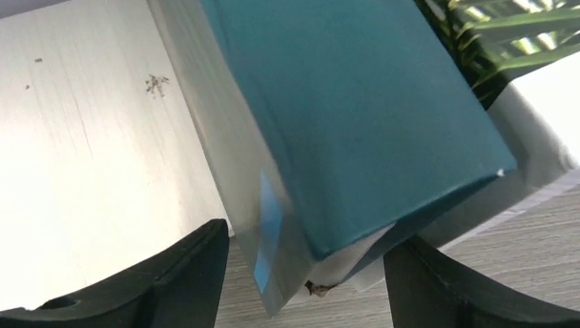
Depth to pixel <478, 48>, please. Roughly 7.5 centimeters.
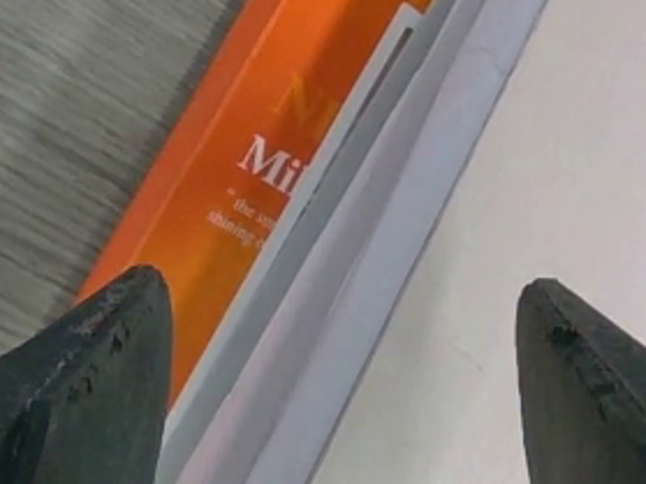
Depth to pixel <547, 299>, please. Roughly 13.0 centimeters.
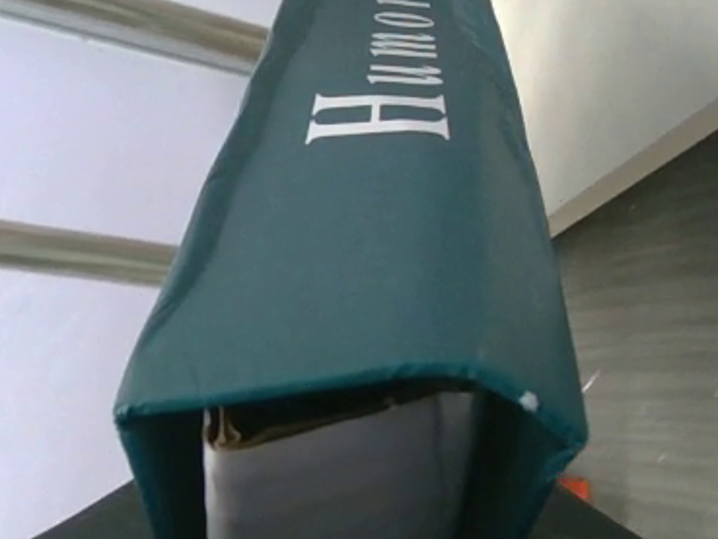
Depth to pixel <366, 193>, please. Roughly 8.6 centimeters.
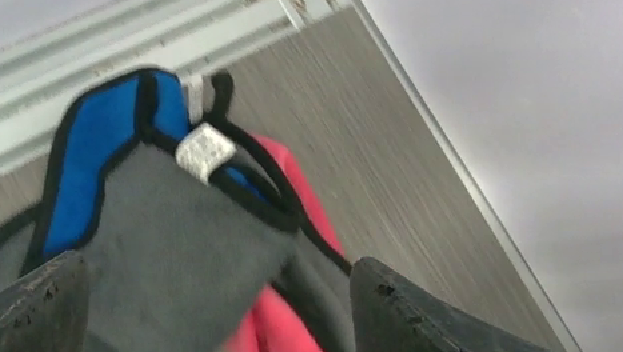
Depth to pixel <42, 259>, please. Roughly 32.7 centimeters.
